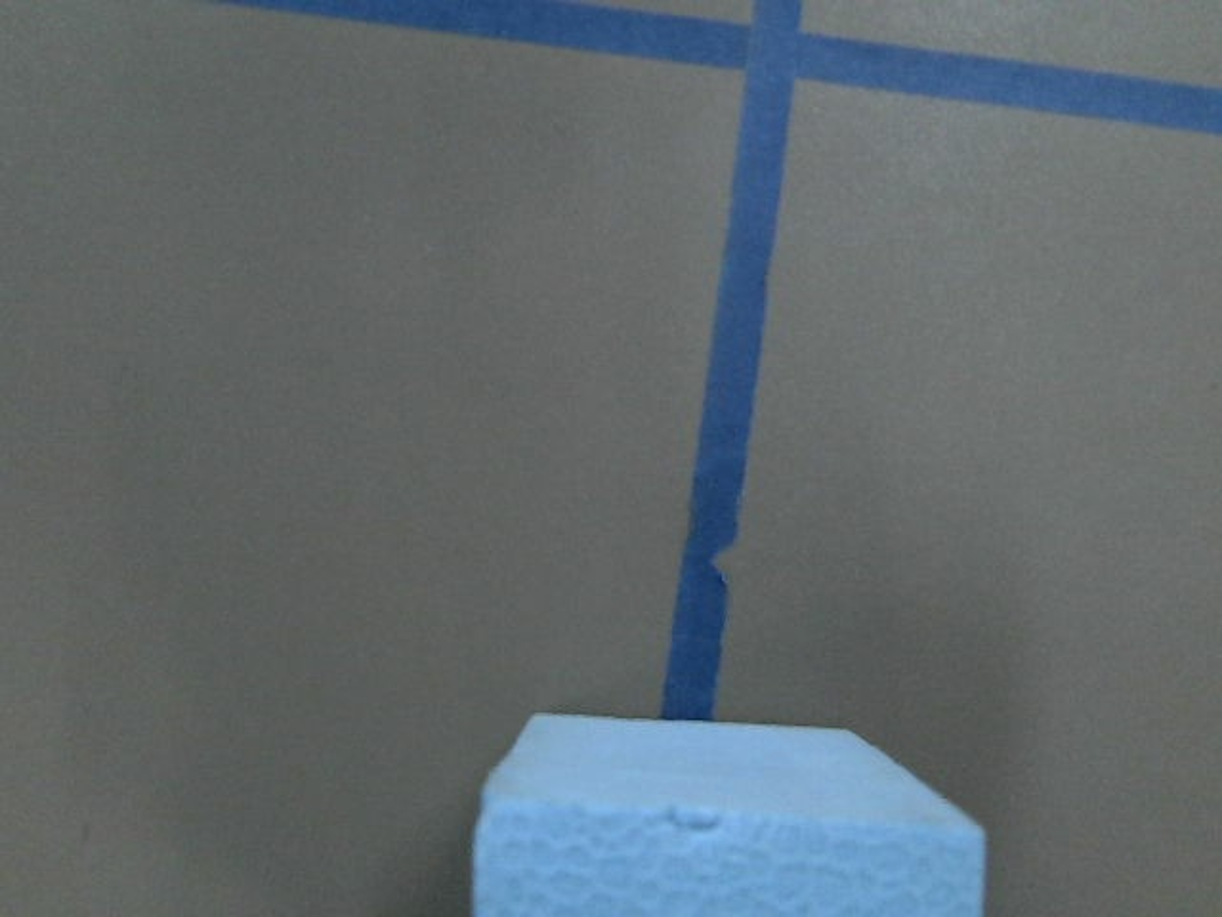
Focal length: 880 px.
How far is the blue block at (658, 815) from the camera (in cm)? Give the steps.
Real size ≈ 5.9 cm
Edge pixels: (482, 815), (963, 815)
Size in the image = 963 - 482 = 481 px
Depth = focal length * real size / size in the image = 880 * 5.9 / 481 = 10.8 cm
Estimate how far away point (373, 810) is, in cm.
16.2
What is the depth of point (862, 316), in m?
0.173
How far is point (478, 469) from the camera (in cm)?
16.9
